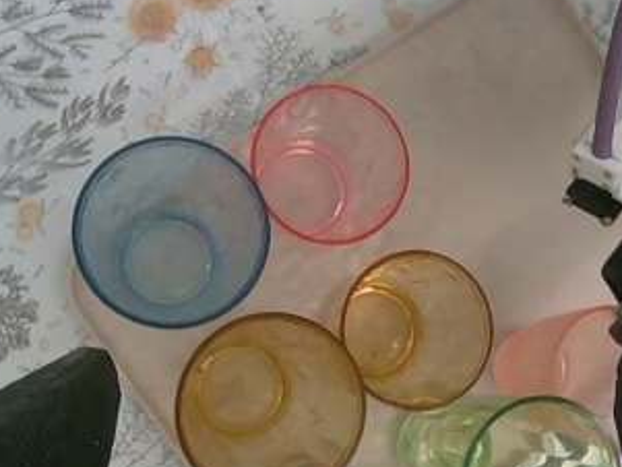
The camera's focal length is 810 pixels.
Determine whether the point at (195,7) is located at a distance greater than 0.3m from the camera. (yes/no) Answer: yes
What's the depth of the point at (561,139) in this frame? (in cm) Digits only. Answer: 54.5
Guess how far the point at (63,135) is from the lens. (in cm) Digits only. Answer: 48.6
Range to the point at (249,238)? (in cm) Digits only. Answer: 36.7
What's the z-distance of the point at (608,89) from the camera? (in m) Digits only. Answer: 0.322
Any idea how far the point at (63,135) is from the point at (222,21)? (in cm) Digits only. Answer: 12.0
